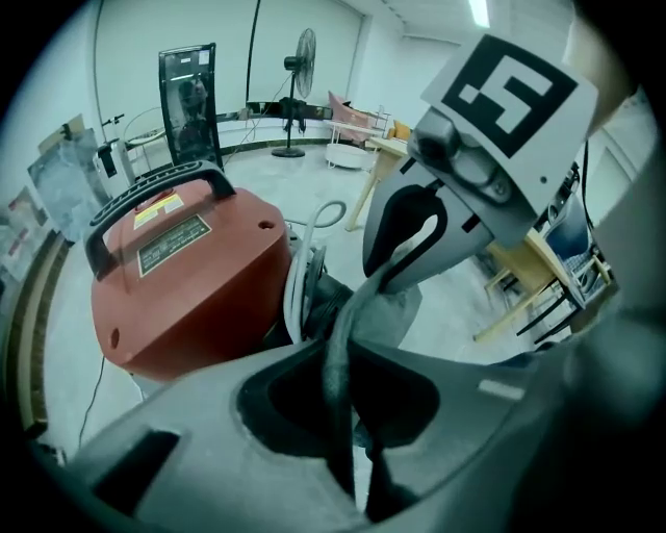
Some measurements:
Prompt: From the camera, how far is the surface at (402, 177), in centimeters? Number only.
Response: 11.4

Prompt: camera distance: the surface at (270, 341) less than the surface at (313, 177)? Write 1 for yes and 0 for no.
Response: 1

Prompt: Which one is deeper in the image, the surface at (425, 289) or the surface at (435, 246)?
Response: surface at (425, 289)

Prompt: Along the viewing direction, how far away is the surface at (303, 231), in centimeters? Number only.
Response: 77.9

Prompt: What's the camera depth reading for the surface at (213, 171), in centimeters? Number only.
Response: 10.5

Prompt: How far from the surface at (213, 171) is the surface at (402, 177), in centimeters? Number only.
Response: 16.1

